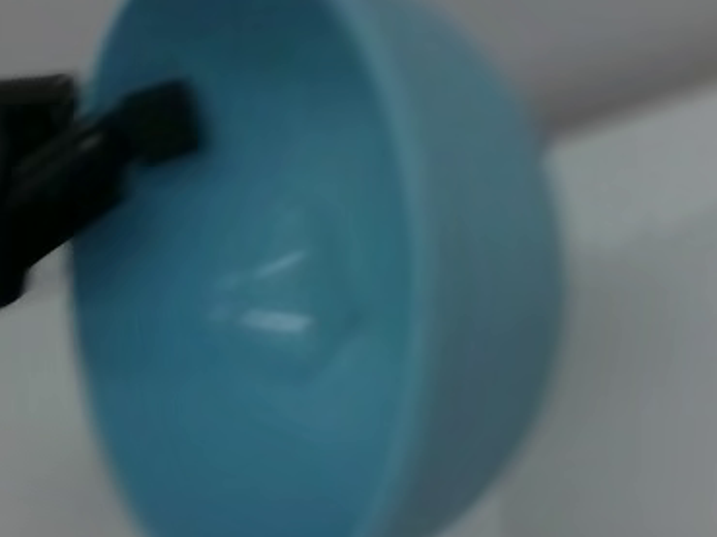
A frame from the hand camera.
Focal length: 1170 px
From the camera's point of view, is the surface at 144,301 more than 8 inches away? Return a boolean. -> true
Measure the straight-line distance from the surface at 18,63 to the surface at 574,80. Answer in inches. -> 11.3 inches
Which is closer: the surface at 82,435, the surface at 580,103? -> the surface at 580,103
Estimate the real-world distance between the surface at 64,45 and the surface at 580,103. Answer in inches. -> 10.1 inches
